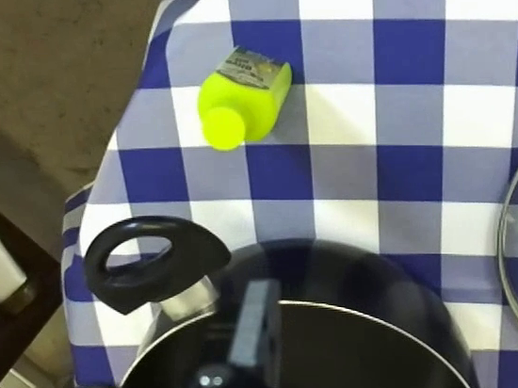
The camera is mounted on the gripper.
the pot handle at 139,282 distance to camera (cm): 39.5
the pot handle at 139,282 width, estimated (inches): 1.9
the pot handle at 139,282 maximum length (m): 0.081
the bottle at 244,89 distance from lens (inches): 13.6
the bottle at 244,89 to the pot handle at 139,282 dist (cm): 13.0
